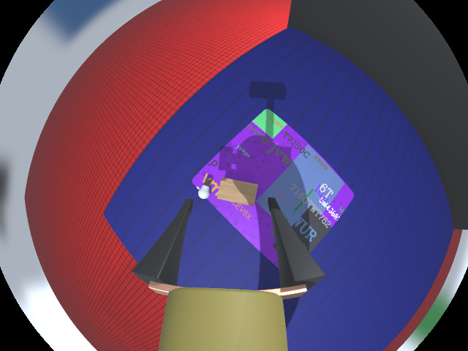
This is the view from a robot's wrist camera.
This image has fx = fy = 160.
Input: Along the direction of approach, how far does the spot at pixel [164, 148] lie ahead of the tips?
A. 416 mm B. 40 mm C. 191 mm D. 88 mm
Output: C
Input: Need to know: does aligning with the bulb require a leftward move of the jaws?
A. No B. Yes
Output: B
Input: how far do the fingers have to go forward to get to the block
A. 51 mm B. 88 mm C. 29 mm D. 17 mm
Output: B
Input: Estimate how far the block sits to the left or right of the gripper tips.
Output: Right 10 mm.
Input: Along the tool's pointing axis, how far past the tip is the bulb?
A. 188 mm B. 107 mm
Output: B
